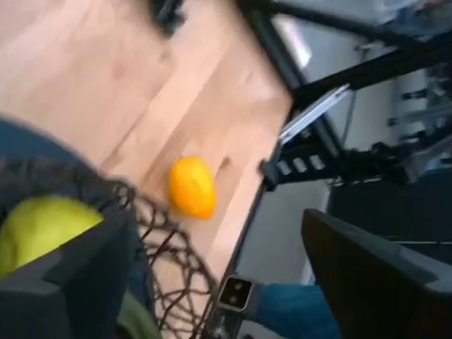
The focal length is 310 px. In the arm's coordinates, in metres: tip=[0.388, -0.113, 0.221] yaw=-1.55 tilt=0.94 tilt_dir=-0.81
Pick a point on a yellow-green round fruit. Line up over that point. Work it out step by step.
Yellow-green round fruit: at (48, 219)
Spot straight below the gripper: (21, 236)
Error right in the picture ≈ -0.012 m, ignoring height (the point only appears right of the landing spot because of the viewpoint)
Error up in the picture ≈ 0.008 m
Picture right, in the arm's axes = (cos(yaw), sin(yaw)) = (cos(-1.55), sin(-1.55)) = (0.021, -1.000)
Picture up, in the arm's axes = (-sin(yaw), cos(yaw)) = (1.000, 0.021)
Move = error right × picture right + error up × picture up = -0.012 × (0.021, -1.000) + 0.008 × (1.000, 0.021) = (0.008, 0.012) m
New position = tip + move = (0.388, -0.113) + (0.008, 0.012) = (0.396, -0.101) m
Distance to move = √(0.008² + 0.012²) = 0.014 m
Already lined up (within 0.02 m)? 0.014 < 0.02, so yes
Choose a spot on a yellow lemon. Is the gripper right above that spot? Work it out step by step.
Yellow lemon: at (190, 175)
Spot straight below the gripper: (21, 236)
Error right in the picture ≈ 0.158 m
Error up in the picture ≈ 0.069 m
Picture right, in the arm's axes = (cos(yaw), sin(yaw)) = (cos(-1.55), sin(-1.55)) = (0.021, -1.000)
Picture up, in the arm's axes = (-sin(yaw), cos(yaw)) = (1.000, 0.021)
Move = error right × picture right + error up × picture up = 0.158 × (0.021, -1.000) + 0.069 × (1.000, 0.021) = (0.072, -0.157) m
New position = tip + move = (0.388, -0.113) + (0.072, -0.157) = (0.460, -0.270) m
Distance to move = √(0.072² + (-0.157)²) = 0.173 m
Lined up (within 0.02 m)? 0.173 ≥ 0.02, so no
